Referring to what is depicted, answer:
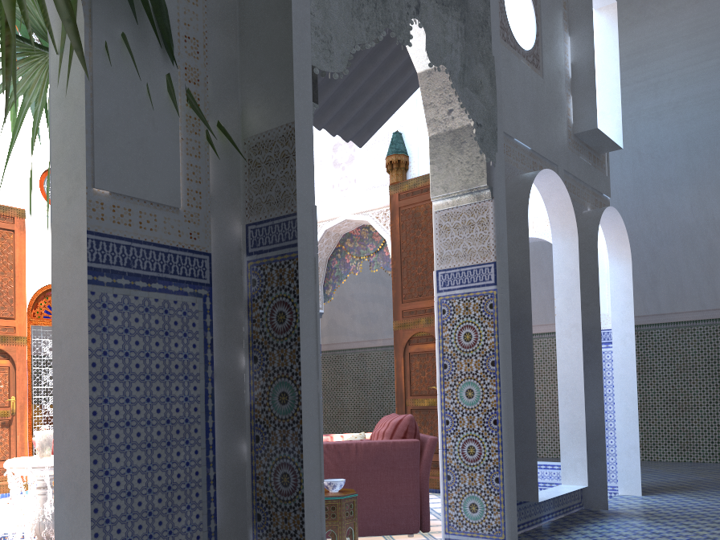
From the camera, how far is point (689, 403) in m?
6.48

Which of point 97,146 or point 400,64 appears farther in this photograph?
point 400,64

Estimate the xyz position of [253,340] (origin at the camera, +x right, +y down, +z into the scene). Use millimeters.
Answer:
(-313, 207, 2062)

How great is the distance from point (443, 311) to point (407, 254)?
9.39ft

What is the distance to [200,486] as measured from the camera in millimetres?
1854

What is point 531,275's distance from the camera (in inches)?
301

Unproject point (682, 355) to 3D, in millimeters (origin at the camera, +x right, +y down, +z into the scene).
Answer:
(3042, 804, 6588)

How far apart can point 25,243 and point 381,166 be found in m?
3.20

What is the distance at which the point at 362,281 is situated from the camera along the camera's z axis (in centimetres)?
905

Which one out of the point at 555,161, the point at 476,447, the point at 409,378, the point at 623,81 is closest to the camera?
the point at 476,447

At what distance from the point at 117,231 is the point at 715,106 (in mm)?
6471

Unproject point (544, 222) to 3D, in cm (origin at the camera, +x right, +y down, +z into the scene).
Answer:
(133, -33, 517)

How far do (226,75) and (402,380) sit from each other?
12.6 ft

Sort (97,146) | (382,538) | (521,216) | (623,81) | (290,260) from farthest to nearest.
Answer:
1. (623,81)
2. (382,538)
3. (521,216)
4. (290,260)
5. (97,146)

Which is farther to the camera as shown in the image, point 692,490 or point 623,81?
point 623,81

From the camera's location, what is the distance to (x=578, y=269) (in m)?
3.90

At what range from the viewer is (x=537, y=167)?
3956mm

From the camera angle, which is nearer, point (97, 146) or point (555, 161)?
point (97, 146)

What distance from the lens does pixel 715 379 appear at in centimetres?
638

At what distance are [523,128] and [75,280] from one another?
283cm

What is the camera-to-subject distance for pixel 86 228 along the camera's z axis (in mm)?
1551

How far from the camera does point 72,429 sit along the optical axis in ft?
4.96

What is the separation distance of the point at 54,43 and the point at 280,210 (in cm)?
68
